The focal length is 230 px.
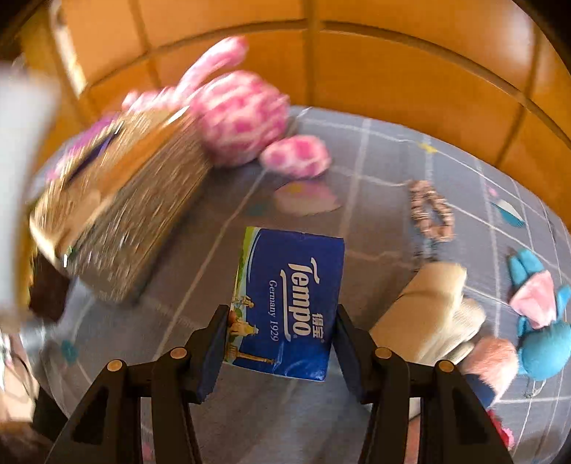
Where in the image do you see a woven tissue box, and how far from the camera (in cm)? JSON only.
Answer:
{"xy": [131, 220], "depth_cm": 14.1}

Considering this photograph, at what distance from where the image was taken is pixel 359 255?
194mm

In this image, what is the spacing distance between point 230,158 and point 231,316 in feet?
0.654

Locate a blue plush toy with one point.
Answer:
[542, 345]

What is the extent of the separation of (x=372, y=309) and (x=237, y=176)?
20.3 centimetres

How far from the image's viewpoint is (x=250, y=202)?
23.4cm

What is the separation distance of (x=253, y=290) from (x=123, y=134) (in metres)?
0.176

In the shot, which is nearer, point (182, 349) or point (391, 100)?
point (182, 349)

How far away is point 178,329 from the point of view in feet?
0.515

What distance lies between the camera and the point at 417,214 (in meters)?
0.208

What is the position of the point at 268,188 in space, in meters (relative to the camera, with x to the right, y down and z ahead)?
(-0.019, -0.048, 0.245)

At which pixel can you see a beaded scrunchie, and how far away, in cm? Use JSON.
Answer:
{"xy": [432, 213], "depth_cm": 21.8}

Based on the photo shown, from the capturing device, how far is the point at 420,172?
0.834 feet

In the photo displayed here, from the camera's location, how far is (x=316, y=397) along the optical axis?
0.415 feet

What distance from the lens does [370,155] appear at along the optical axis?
0.899ft

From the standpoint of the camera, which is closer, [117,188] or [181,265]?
[117,188]

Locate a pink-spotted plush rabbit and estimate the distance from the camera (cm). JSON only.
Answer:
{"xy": [241, 114], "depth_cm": 18.4}

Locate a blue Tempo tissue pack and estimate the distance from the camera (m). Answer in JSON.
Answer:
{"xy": [292, 305], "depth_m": 0.097}

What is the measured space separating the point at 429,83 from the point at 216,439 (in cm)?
51.6

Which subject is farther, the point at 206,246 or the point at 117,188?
the point at 206,246

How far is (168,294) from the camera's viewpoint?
0.175 m

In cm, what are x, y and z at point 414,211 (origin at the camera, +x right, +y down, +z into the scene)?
(13.7, -2.3, 21.2)
